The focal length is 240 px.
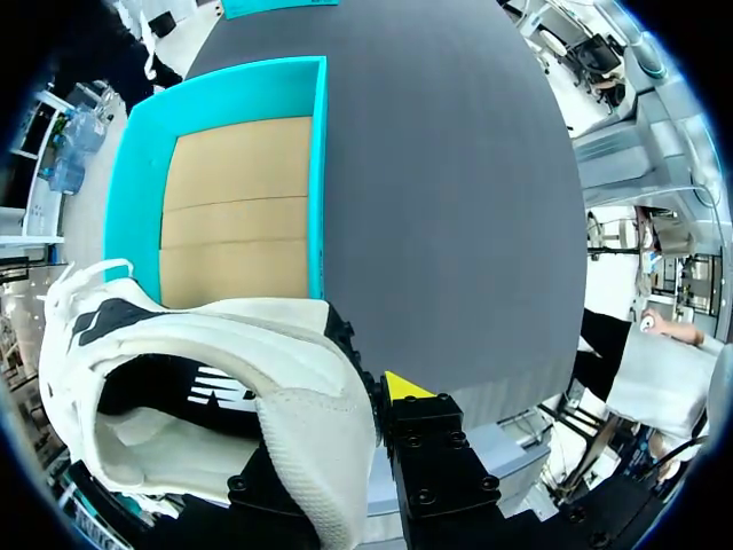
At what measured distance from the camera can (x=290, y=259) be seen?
33.6 cm

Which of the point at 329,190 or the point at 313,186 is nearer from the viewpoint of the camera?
the point at 313,186

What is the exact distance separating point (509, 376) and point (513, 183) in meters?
0.397

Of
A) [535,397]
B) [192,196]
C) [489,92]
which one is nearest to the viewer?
[192,196]

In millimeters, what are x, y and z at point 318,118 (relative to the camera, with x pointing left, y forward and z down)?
(45, 198, -161)

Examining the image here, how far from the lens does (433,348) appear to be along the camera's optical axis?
38.6cm

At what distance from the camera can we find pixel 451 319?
15.22 inches

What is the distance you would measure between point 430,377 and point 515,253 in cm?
28.2

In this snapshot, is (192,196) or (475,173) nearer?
(192,196)

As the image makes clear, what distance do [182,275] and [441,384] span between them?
48.3 cm

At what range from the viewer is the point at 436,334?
385 mm

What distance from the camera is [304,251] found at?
1.110ft

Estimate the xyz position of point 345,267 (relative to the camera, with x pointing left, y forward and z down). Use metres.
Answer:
(0.028, 0.354, -0.020)

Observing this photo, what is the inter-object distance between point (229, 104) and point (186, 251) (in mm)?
239

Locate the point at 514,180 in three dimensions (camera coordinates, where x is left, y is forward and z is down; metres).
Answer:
(-0.299, 0.386, -0.201)

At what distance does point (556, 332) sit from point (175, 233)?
0.804 meters

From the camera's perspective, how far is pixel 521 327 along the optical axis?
0.414 meters

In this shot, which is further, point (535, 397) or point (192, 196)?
point (535, 397)

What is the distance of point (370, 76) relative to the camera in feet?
1.082

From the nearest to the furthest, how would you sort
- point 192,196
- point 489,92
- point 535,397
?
point 192,196 → point 489,92 → point 535,397

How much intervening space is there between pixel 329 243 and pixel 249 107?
25.6cm

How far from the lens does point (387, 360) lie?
376mm

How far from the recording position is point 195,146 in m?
0.293
